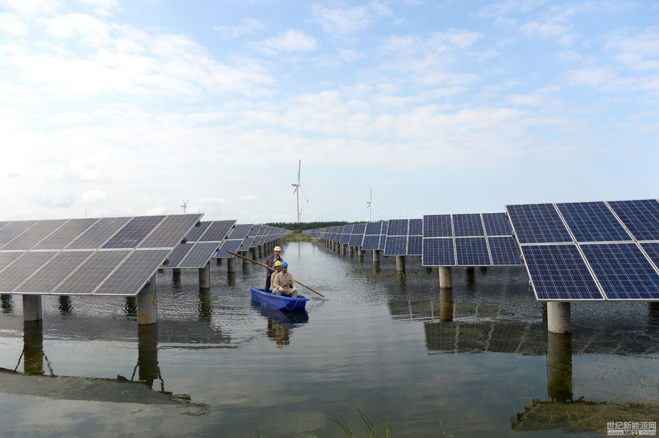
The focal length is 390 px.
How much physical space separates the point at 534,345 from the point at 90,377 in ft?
42.1

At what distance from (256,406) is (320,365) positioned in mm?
2776

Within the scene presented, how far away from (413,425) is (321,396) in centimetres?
225

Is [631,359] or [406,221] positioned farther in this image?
[406,221]

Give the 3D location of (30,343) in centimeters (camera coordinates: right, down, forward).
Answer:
(-1047, 438, 1367)

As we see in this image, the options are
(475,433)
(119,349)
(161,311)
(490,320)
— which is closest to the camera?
(475,433)

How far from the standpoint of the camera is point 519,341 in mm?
12617

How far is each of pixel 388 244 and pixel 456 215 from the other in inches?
306

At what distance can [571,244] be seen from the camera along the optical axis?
14.2m

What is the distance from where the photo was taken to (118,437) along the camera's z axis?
7379mm

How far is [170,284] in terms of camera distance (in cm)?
2686

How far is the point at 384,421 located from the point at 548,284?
25.5 feet

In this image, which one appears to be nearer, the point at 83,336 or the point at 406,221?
the point at 83,336

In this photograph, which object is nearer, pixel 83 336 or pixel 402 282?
pixel 83 336

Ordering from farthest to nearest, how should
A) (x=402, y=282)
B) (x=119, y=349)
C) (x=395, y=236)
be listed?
(x=395, y=236), (x=402, y=282), (x=119, y=349)

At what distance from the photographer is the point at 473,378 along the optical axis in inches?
379

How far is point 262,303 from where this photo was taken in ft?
64.4

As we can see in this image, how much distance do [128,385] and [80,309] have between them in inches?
475

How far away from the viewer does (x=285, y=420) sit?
25.7 ft

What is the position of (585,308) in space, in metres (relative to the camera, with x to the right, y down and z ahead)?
(10.92, 3.82, 16.64)

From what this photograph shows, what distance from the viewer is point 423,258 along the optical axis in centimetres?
2170

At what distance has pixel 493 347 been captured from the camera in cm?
1209

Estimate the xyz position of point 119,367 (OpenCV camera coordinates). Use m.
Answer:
(-5.98, 4.23, 11.09)
